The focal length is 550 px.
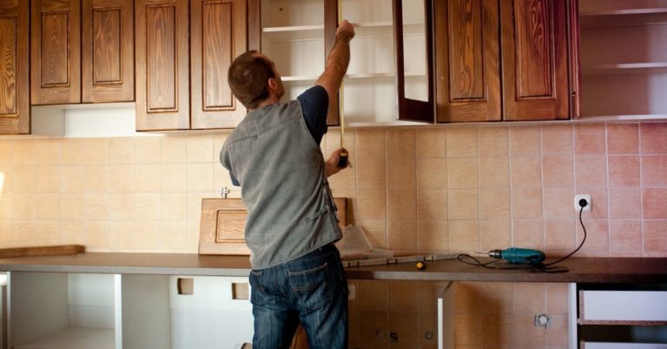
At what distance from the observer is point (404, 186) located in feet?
8.49

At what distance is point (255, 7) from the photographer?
2.38m

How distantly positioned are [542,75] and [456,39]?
38 cm

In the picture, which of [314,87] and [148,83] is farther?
[148,83]

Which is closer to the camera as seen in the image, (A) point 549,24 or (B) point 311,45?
(A) point 549,24

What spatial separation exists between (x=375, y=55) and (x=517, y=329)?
56.6 inches

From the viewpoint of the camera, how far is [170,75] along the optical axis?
8.04 ft

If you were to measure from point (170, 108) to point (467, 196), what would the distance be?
55.8 inches

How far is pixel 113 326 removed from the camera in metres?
2.78

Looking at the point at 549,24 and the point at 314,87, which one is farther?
the point at 549,24

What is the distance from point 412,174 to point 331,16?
818 mm

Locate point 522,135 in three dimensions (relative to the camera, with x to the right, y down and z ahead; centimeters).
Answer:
(87, -18, 252)

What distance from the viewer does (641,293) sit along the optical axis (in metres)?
1.94

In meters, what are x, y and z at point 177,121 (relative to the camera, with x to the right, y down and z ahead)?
(-0.70, -0.24, 2.45)

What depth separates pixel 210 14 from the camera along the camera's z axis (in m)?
2.43

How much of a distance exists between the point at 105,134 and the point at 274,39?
102 cm

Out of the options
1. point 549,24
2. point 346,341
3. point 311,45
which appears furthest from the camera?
point 311,45

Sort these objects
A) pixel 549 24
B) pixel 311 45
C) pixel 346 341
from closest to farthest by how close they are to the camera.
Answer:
pixel 346 341 → pixel 549 24 → pixel 311 45

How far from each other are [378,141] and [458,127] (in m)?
0.38

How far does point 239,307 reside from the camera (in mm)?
2604

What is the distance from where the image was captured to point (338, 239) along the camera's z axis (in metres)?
1.71

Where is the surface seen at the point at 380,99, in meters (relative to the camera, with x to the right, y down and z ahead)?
(0.23, -0.36, 2.62)

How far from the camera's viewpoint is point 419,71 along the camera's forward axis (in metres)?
2.49
